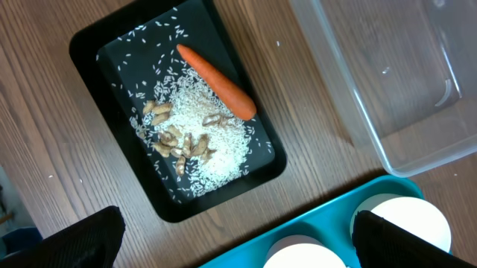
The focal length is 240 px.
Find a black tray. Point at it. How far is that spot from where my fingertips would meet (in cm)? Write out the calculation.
Where the fingertips would meet: at (236, 220), depth ≈ 9.5 cm
Black tray: at (265, 162), depth ≈ 34.6 cm
Ahead = object depth - fingertip depth = 34.6 - 9.5 = 25.1 cm
Right of the fingertips ≈ 3.9 cm
Down from the fingertips ≈ 0.6 cm
Distance = sqrt(ahead^2 + right^2 + down^2) = sqrt(25.1^2 + 3.9^2 + 0.6^2) = 25.4 cm
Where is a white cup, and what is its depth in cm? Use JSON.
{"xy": [299, 251], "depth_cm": 31.1}
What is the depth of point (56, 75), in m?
0.337
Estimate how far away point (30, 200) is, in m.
0.361
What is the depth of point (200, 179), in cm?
34.9
